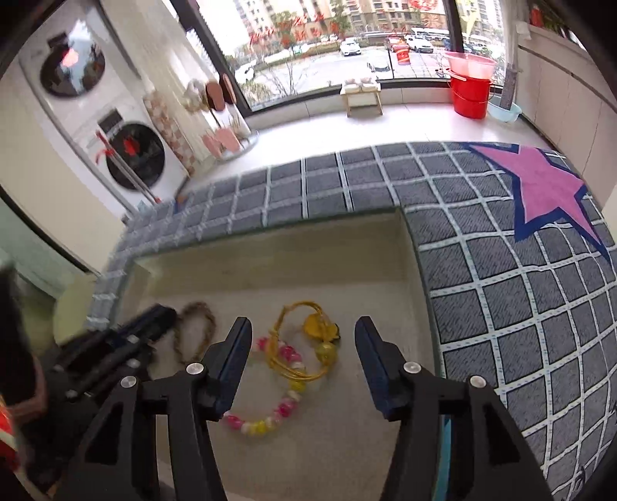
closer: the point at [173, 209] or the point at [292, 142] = The point at [173, 209]
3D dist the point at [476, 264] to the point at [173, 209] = 15in
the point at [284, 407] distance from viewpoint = 5in
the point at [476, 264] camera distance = 6in
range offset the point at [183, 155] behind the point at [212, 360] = 57in
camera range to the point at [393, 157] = 9in
